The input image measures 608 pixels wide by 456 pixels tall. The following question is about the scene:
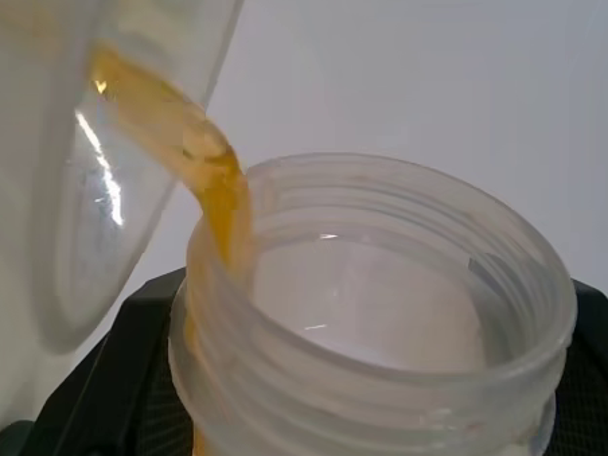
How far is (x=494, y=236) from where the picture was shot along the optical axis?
3.34 inches

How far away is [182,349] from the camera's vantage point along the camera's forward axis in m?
0.07

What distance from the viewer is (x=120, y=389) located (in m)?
0.06

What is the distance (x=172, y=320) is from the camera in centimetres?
7.2

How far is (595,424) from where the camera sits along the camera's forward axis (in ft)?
0.23

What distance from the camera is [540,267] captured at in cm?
7.8

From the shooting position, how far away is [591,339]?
0.241ft

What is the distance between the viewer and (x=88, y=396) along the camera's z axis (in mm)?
62
